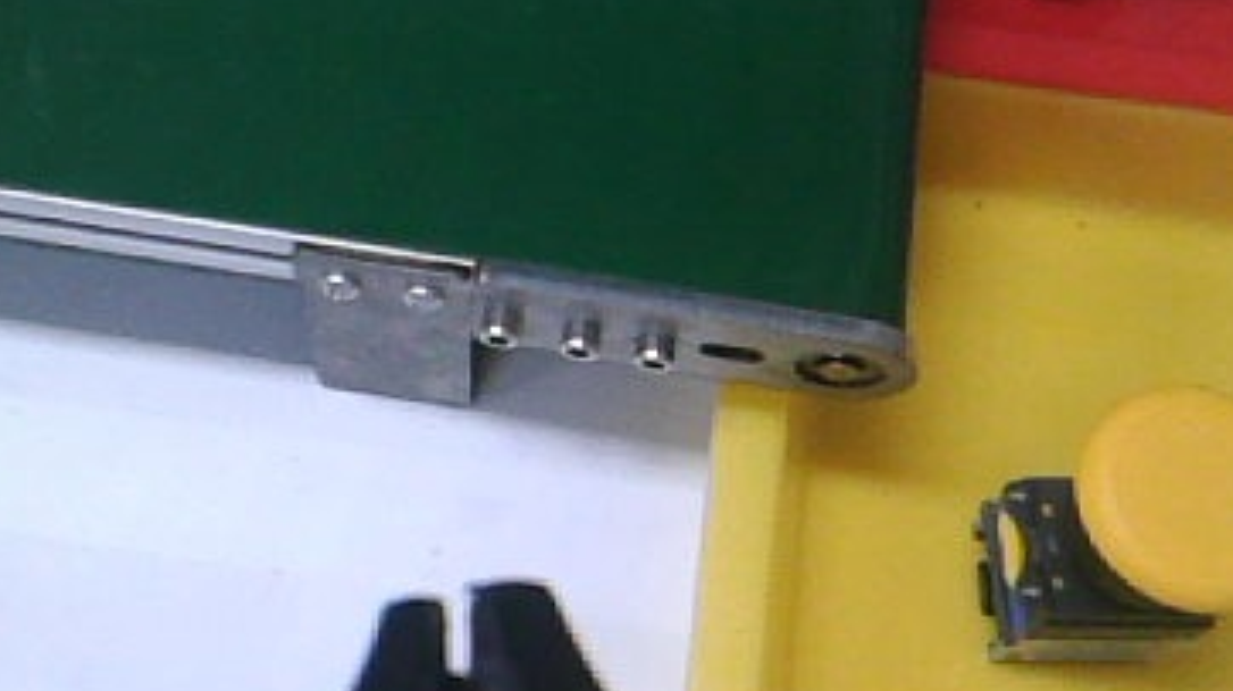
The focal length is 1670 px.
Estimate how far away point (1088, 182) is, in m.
0.378
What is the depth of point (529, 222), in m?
0.305
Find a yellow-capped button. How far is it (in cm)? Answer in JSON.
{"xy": [1193, 491], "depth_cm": 27.5}
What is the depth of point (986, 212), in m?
0.381
